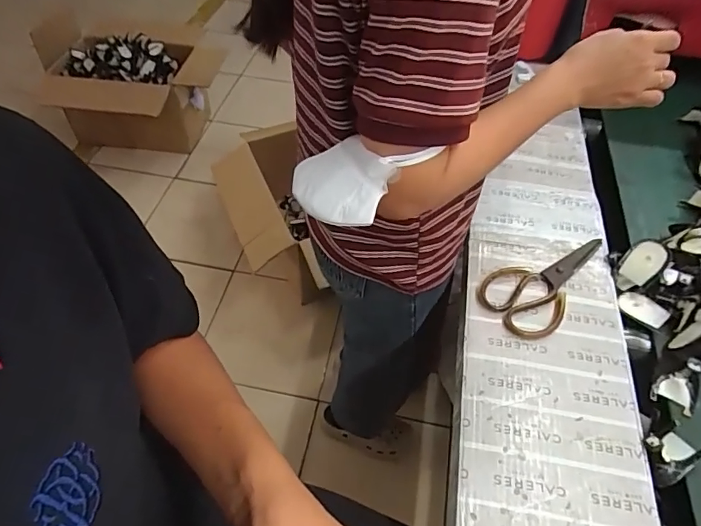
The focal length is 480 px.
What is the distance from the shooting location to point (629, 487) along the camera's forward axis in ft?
1.613

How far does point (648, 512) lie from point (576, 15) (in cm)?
93.8

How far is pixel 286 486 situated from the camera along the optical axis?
27.8 cm

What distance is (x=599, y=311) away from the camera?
2.068ft

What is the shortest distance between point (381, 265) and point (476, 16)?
334 mm

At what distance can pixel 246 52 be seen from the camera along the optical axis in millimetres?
2687

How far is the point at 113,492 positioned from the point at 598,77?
1.765 ft

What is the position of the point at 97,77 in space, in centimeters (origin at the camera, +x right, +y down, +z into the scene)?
(-105.5, -77.3, 200.8)

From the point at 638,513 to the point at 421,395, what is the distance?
938 mm

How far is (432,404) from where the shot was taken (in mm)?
1394

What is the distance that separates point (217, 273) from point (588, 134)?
132.2cm

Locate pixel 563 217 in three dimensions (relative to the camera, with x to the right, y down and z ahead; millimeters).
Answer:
(323, -69, 730)

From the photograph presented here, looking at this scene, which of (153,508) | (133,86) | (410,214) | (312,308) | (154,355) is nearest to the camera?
(153,508)

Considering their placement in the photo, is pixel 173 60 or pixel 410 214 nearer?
pixel 410 214

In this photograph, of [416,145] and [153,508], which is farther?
[416,145]

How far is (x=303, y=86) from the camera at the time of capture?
0.496 metres

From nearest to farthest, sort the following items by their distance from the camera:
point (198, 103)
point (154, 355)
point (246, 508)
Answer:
point (246, 508)
point (154, 355)
point (198, 103)

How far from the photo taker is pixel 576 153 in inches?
33.05

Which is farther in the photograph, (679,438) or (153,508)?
(679,438)

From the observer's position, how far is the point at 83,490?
0.238 meters

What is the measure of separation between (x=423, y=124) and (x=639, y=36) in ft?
0.913

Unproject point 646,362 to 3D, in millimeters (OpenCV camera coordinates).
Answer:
(377, 127, 613)

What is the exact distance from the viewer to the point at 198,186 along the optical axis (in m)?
2.074
